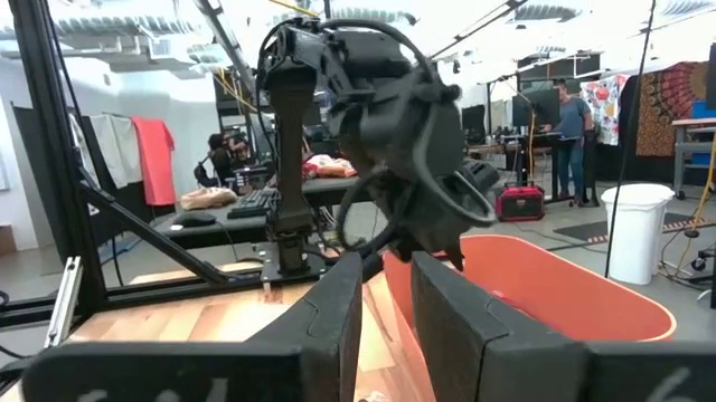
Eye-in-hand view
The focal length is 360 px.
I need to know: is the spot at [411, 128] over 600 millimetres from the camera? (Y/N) N
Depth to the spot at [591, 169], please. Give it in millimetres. Roughly 3906 millimetres
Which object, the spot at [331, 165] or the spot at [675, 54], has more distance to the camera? The spot at [675, 54]
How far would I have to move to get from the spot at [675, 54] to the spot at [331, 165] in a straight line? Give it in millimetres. Roughly 5365 millimetres
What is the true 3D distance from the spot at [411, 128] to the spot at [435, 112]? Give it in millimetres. Roughly 24 millimetres
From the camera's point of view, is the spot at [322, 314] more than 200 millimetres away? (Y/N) N
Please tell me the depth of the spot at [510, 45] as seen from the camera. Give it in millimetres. Roughly 4844 millimetres
